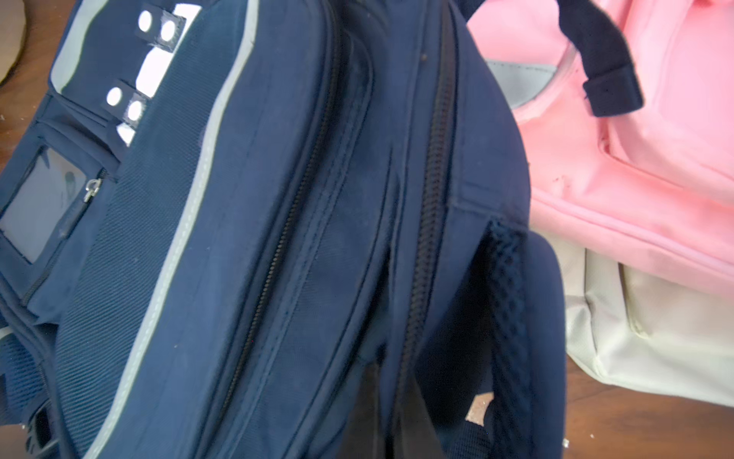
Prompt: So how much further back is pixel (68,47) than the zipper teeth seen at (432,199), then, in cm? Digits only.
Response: 12.1

